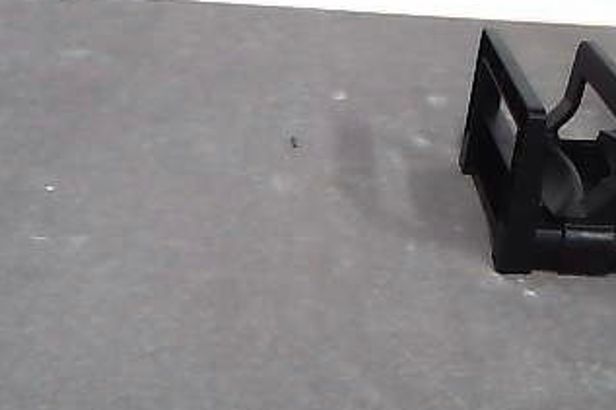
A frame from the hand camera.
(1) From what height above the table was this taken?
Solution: ~21.4 centimetres
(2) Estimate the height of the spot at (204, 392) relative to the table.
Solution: ~0.0 centimetres
